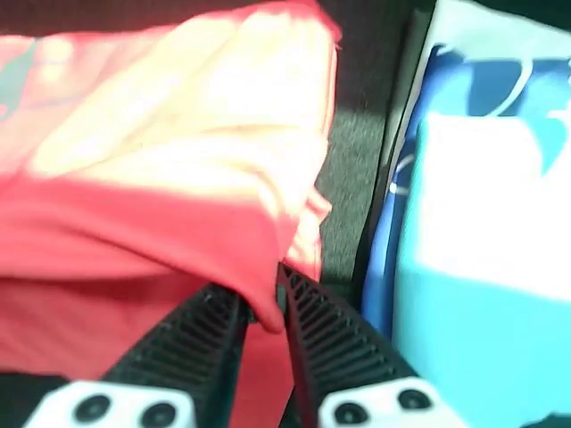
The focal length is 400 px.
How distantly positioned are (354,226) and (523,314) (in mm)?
94

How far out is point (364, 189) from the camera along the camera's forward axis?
0.760ft

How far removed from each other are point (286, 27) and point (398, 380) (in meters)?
0.17

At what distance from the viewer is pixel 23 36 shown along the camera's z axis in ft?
0.69

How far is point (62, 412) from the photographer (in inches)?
2.80

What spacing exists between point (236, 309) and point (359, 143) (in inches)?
5.65

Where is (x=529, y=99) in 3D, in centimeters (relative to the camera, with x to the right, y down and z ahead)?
(10.7, -4.6, 17.6)

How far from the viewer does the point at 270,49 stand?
0.19m

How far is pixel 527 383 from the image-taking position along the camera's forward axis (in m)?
0.18

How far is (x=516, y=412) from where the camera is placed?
17.9 centimetres

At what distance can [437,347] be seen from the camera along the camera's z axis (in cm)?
17.1

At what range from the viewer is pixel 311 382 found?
8.4 centimetres

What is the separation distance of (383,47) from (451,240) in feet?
0.37

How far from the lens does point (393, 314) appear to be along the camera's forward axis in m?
0.20

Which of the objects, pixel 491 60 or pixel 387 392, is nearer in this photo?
pixel 387 392

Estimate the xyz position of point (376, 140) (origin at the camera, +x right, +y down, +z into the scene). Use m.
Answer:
(0.053, -0.037, 0.227)

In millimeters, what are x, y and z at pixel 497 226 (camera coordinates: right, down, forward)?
(87, 8, 165)

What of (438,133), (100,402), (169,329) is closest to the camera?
(100,402)

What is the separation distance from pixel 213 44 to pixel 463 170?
127 millimetres

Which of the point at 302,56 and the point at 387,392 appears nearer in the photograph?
the point at 387,392

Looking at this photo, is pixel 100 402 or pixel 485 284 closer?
pixel 100 402

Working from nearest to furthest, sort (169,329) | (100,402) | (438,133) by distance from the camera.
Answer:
(100,402) < (169,329) < (438,133)
